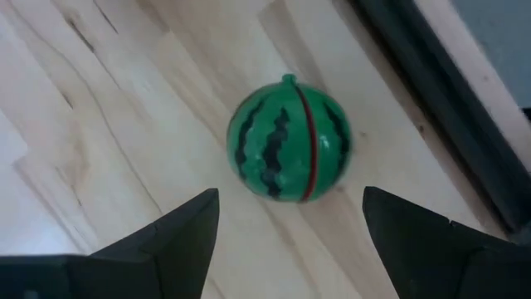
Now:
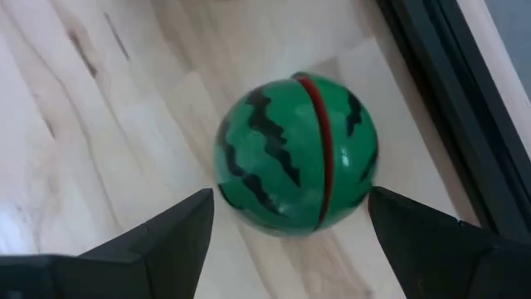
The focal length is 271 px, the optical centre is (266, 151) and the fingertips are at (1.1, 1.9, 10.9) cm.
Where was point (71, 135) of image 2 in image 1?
[85, 102]
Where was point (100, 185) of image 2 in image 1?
[115, 140]
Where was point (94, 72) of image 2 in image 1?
[92, 49]
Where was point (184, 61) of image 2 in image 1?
[161, 24]
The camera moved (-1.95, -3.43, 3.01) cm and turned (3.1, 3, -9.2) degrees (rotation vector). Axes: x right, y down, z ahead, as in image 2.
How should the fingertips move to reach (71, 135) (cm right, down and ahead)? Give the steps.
Match in image 1: (85, 102)
Lens distortion: small
Corrected for the turn = (85, 102) rotated by (-3.1, -3, 9.2) degrees = (75, 85)
Parallax in y = 85 − 135 = -50 px
Pixels from centre = 85 − 151 = -66 px
Depth = (focal length × move down − pixels from centre × move ahead) / parallax = (271 × (-3.43) − (-66) × 3.01) / (-50) = (-929.53 − (-198.66)) / (-50) = -730.87 / (-50) = 14.6 cm
Right of the camera = (x − centre x) × depth / focal length = (71 − 266) × 14.6 / 271 = -10.5 cm
Down from the camera = (y − centre y) × depth / focal length = (135 − 151) × 14.6 / 271 = -0.9 cm
From the fingertips = (right, down, depth) − fingertips = (-10.5, -0.9, 14.6) − (1.1, 1.9, 10.9) = (-11.6, -2.8, 3.7) cm
Is that point where the fingertips would close? no
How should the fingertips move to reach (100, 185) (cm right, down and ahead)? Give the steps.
Match in image 1: (115, 140)
Lens distortion: small
Corrected for the turn = (115, 140) rotated by (-3.1, -3, 9.2) degrees = (99, 129)
Parallax in y = 129 − 185 = -56 px
Pixels from centre = 129 − 151 = -22 px
Depth = (focal length × move down − pixels from centre × move ahead) / parallax = (271 × (-3.43) − (-22) × 3.01) / (-56) = (-929.53 − (-66.22)) / (-56) = -863.31 / (-56) = 15.4 cm
Right of the camera = (x − centre x) × depth / focal length = (100 − 266) × 15.4 / 271 = -9.4 cm
Down from the camera = (y − centre y) × depth / focal length = (185 − 151) × 15.4 / 271 = 1.9 cm
From the fingertips = (right, down, depth) − fingertips = (-9.4, 1.9, 15.4) − (1.1, 1.9, 10.9) = (-10.5, 0.0, 4.5) cm
Is that point where the fingertips would close? no
